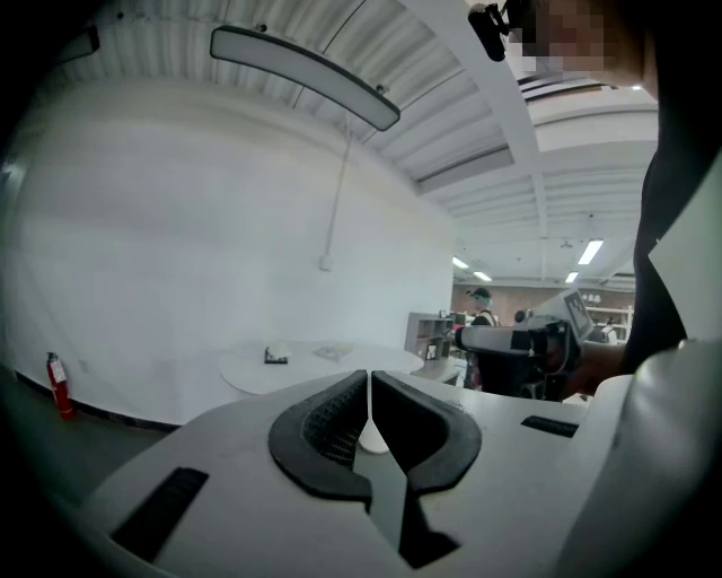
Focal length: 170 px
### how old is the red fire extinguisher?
can't tell from the photo

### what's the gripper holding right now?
nothing that i can see

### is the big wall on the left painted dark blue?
no, that wall is white.

### In this picture, how far from the camera is the table at pixel (315, 364) in m?
0.83 m

### How far is it from the table at pixel (315, 364) over to point (449, 305) in m?
2.08 m

